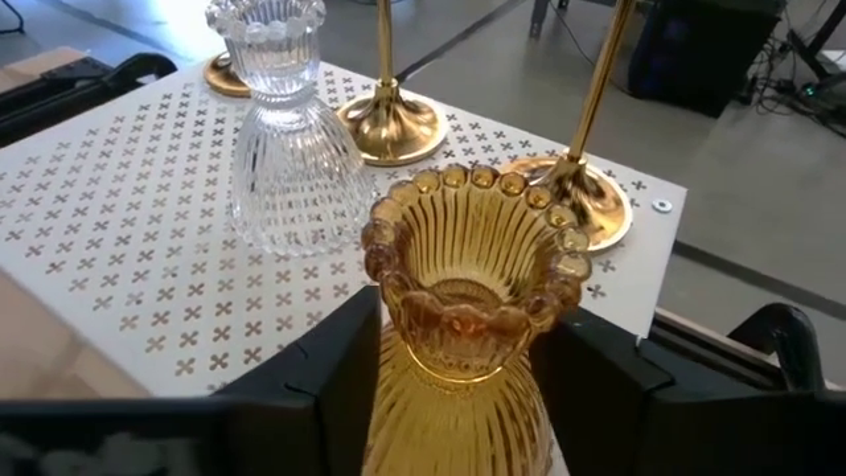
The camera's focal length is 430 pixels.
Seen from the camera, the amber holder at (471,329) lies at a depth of 7.0 cm.
